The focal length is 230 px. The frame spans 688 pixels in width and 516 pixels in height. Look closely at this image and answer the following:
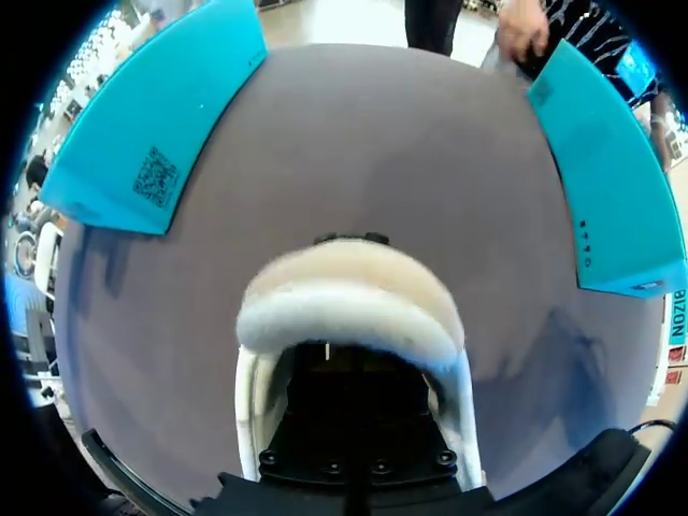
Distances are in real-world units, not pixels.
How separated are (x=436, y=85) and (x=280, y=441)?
325 millimetres

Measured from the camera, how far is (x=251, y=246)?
0.154m

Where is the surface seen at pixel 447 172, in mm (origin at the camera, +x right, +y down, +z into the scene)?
(74, -77, 168)

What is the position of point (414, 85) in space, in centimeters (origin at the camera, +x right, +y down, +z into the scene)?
(6.3, -20.4, 19.3)

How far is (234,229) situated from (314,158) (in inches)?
3.37

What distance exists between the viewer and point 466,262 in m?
0.153

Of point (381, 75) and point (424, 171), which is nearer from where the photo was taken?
point (424, 171)

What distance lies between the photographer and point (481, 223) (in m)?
0.160

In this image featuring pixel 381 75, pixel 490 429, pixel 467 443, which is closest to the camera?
pixel 467 443

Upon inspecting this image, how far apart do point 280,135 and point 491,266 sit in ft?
0.697

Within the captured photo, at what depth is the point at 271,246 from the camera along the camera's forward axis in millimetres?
154

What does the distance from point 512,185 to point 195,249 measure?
0.947 ft

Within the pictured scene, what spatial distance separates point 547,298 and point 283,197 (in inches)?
9.49

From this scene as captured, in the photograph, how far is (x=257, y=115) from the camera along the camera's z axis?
181 millimetres

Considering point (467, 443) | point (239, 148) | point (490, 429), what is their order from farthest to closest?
point (239, 148) → point (490, 429) → point (467, 443)

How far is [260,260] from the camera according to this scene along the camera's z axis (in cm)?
15.2

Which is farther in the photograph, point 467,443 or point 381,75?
point 381,75

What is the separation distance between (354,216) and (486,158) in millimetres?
142

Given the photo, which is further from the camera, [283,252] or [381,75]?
[381,75]

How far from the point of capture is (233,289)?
14.8 cm

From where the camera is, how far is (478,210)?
0.531 ft

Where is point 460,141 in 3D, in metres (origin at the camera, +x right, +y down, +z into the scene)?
(0.096, -0.117, 0.176)

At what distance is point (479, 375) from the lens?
137 millimetres
